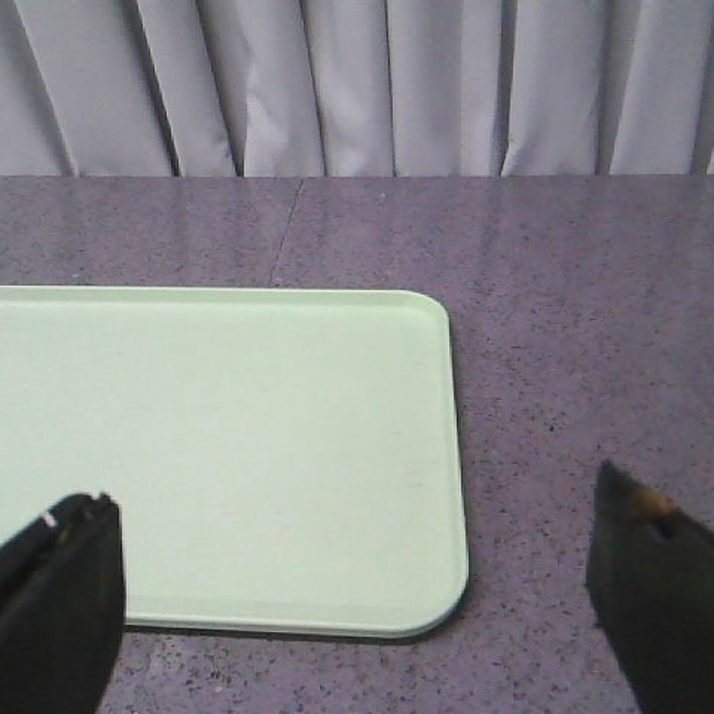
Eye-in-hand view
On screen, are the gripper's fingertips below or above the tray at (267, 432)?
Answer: Below.
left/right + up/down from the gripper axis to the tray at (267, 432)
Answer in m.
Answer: 0.044 metres left, 0.123 metres down.
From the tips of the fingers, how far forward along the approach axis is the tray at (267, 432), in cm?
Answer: Around 27.1 centimetres.
